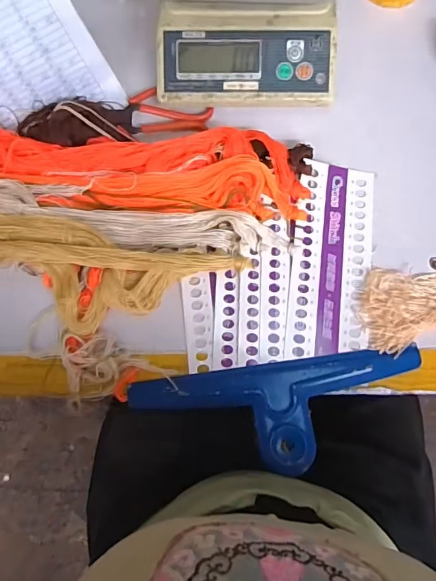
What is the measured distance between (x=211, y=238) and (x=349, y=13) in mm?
361

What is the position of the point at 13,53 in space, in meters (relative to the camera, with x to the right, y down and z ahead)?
(-0.216, -0.250, 0.463)

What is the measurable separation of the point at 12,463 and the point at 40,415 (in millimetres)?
125

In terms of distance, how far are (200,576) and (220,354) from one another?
0.22 metres

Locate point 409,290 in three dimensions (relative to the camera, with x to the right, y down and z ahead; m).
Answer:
(0.203, 0.000, 0.463)

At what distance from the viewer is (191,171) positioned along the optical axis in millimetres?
464

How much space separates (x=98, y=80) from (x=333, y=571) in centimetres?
52.2

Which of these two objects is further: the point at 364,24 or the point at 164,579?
the point at 364,24

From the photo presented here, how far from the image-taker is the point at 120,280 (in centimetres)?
45.3

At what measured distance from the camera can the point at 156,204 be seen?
1.551 feet

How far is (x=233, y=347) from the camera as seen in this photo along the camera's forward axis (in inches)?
17.69

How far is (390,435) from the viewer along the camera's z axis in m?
0.56

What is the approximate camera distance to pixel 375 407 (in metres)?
0.57

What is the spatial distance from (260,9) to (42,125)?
0.896 feet

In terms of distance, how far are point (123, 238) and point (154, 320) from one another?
96 millimetres

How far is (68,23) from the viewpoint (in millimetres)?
456

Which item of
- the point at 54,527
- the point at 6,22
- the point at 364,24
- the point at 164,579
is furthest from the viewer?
the point at 54,527

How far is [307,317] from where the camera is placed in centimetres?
45.8

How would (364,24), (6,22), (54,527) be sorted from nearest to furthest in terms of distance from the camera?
(6,22) → (364,24) → (54,527)

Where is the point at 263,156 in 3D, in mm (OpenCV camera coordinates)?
(50, -149, 485)

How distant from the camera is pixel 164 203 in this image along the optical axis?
47.0 centimetres

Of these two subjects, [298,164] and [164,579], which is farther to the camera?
[298,164]
